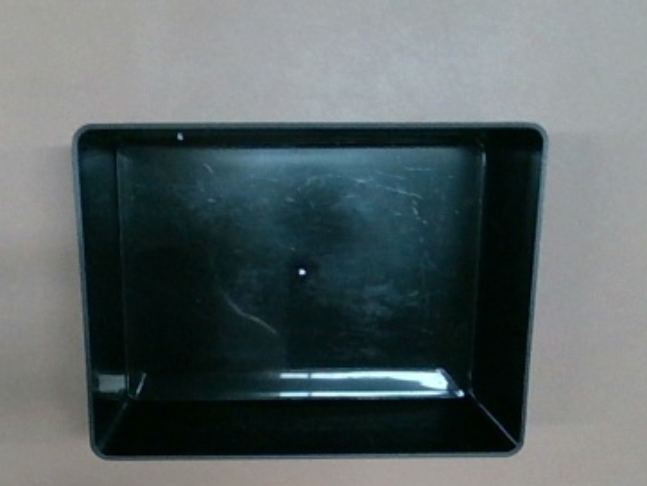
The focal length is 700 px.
Does the empty black box at x=92, y=302 sit beyond the 80 centimetres mark from the camera? No
how far between the spot at x=323, y=259 and the empty black box at x=92, y=302 Around 19.5 centimetres
Estimate depth: the spot at x=323, y=259. Around 59.0 centimetres
